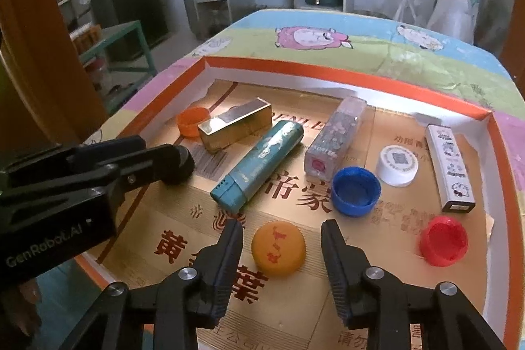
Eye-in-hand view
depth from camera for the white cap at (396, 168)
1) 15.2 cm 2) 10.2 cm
1)
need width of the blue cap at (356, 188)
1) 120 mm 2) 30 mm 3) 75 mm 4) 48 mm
2)
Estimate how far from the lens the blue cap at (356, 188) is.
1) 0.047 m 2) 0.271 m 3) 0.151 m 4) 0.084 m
3)
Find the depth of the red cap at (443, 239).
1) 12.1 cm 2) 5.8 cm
1)
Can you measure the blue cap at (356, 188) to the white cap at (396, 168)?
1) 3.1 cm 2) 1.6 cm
1)
